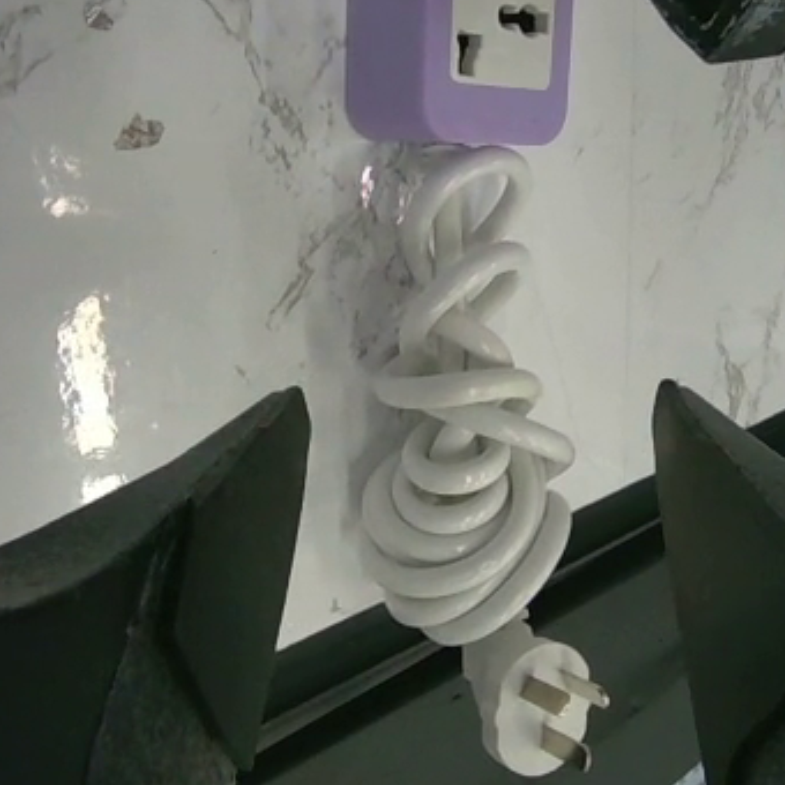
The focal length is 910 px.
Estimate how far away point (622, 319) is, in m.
0.320
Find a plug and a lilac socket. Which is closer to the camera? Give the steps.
Plug: pixel (536, 693), depth ~ 23.8 cm
Lilac socket: pixel (405, 95), depth ~ 20.9 cm
Depths: 20.9 < 23.8
Closer to the camera: lilac socket
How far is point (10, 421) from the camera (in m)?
0.187
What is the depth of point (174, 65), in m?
0.197
